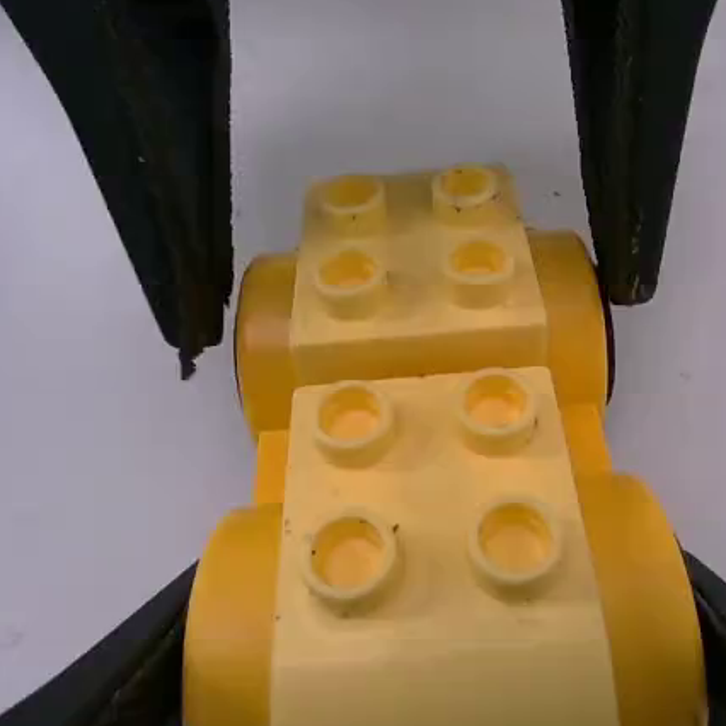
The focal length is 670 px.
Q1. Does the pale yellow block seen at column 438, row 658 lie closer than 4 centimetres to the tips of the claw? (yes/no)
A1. yes

